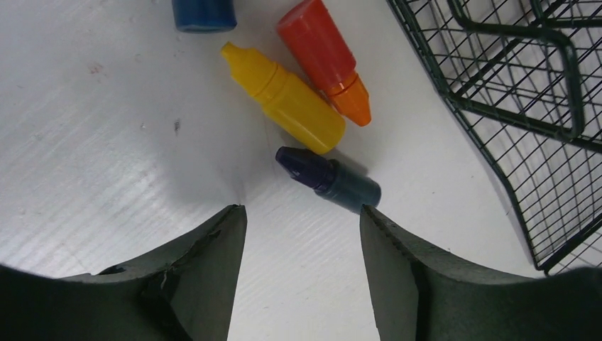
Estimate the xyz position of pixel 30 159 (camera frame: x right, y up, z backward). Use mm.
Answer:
(-108, 6, -119)

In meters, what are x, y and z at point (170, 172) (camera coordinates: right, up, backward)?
(-0.061, 0.001, -0.139)

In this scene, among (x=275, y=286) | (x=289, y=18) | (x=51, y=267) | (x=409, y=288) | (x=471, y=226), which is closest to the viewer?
(x=409, y=288)

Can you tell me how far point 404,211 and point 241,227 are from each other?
0.367 feet

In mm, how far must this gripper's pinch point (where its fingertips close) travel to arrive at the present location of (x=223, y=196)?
40

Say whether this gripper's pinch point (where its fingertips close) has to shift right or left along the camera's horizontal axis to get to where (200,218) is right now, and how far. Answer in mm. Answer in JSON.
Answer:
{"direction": "left", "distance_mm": 51}

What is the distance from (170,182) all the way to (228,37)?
0.069m

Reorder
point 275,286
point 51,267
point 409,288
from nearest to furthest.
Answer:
point 409,288 → point 51,267 → point 275,286

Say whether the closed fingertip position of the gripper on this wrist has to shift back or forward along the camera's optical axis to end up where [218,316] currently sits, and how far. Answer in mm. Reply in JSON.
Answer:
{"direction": "back", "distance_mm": 48}

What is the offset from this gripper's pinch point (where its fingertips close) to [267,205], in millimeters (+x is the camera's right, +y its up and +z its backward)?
(-18, 2, -14)

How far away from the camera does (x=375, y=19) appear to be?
0.140 m

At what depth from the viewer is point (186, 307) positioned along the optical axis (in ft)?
0.246

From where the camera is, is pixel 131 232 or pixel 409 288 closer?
pixel 409 288

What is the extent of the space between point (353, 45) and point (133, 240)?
0.139 meters

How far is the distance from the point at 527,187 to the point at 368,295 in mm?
144

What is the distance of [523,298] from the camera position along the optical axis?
41 millimetres

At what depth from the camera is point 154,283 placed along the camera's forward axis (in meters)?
0.060

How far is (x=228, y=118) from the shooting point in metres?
0.137

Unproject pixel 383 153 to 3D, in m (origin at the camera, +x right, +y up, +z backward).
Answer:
(0.044, 0.011, -0.174)

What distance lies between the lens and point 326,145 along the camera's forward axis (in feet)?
0.453

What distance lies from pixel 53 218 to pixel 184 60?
0.088 m

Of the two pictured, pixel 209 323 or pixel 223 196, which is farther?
pixel 223 196

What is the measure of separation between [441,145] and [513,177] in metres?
0.077

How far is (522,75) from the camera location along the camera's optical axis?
7.00 inches

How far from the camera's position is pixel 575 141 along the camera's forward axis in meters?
0.110

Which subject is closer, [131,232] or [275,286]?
[131,232]

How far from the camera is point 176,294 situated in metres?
0.069
